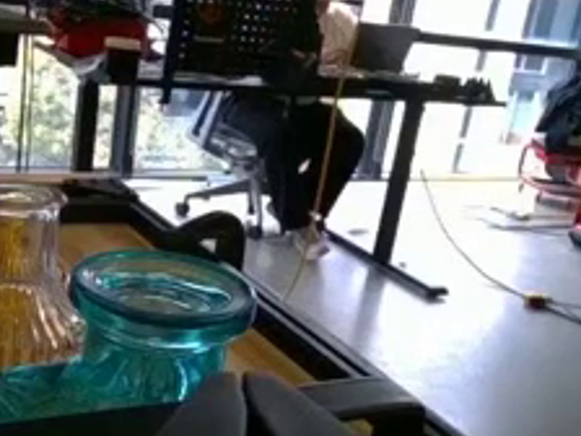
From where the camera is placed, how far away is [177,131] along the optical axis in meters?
3.91

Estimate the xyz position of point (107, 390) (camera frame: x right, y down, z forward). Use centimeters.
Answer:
(-4.7, 4.4, 21.1)

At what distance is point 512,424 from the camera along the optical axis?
8.165ft

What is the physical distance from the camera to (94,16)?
8.931ft

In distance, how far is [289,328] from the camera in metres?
0.60

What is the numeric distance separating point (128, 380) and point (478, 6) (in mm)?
5073

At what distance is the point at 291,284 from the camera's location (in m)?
3.33

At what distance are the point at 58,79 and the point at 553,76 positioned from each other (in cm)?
318.3

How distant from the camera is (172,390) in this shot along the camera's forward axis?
0.21 metres

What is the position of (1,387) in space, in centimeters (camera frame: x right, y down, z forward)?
(-7.6, 4.4, 21.1)

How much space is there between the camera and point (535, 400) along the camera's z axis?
267.4 centimetres

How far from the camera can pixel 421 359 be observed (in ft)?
9.32

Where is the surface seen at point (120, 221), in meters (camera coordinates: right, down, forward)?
(-0.170, 0.004, 0.826)

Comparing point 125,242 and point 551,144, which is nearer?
point 125,242

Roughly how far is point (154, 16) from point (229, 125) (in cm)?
71.8

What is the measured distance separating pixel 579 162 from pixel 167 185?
8.300 feet

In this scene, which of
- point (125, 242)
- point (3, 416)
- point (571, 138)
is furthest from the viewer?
point (571, 138)

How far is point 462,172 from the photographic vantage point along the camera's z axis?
5.11m

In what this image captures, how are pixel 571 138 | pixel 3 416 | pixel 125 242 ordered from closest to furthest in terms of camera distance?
1. pixel 3 416
2. pixel 125 242
3. pixel 571 138

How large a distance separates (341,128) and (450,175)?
1.67m

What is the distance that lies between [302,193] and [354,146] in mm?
287

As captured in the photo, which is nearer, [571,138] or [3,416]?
[3,416]
